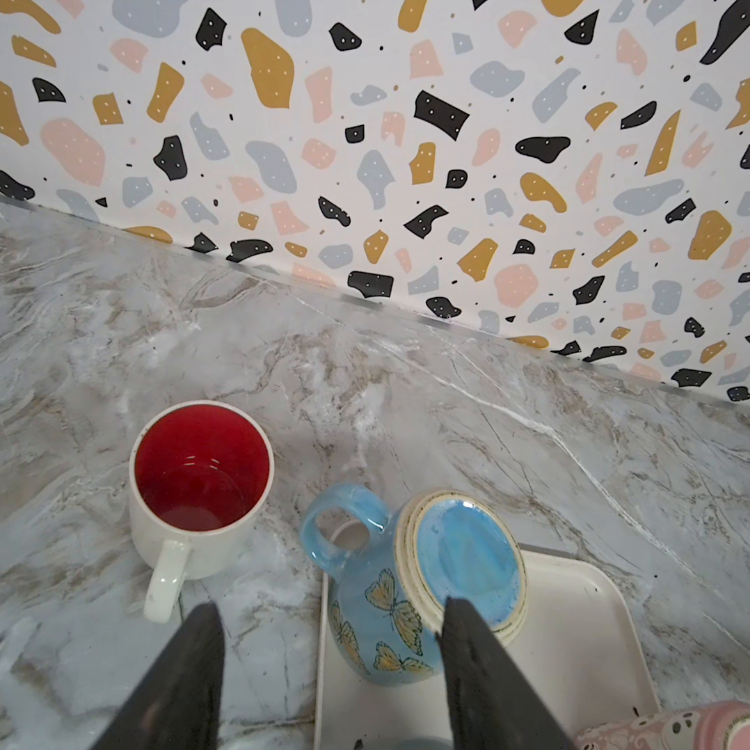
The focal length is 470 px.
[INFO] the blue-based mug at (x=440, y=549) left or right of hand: right
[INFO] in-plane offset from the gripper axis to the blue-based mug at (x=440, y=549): 5.6 cm right, then 11.5 cm down
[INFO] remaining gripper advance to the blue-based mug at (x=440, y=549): 12.3 cm
